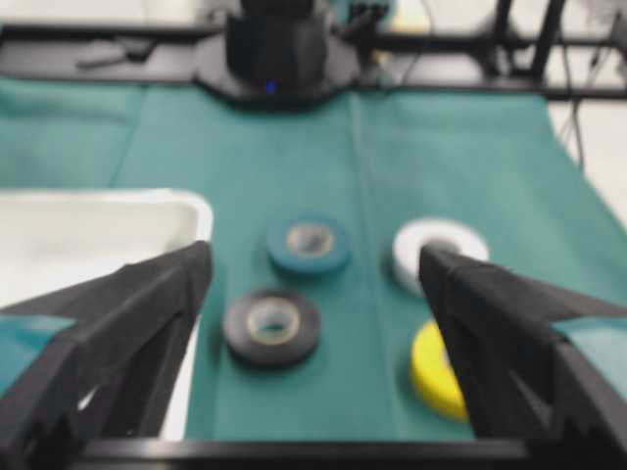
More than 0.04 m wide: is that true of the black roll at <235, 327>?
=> Yes
